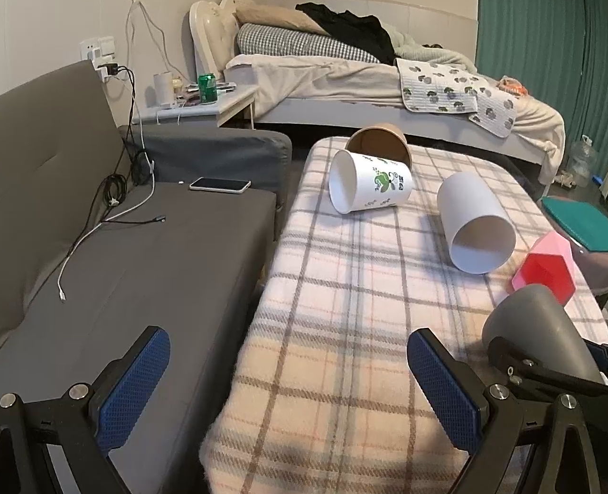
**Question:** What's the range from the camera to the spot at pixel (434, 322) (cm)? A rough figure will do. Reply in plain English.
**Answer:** The spot at pixel (434, 322) is at a depth of 22 cm.

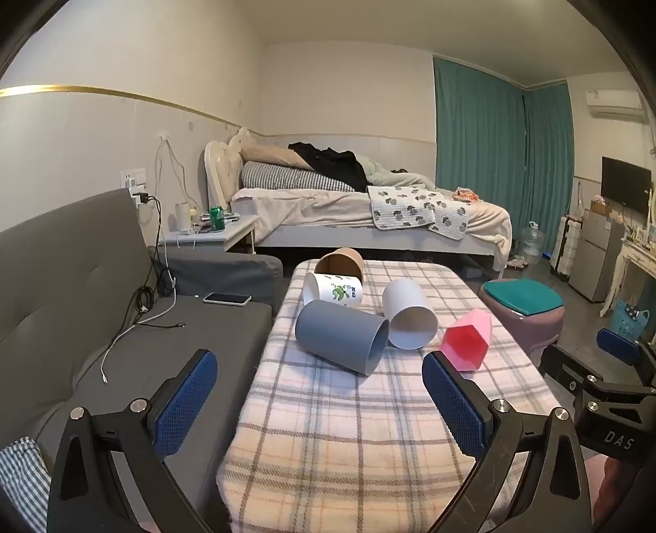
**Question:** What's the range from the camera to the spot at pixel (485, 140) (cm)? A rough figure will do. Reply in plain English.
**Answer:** The spot at pixel (485, 140) is at a depth of 244 cm.

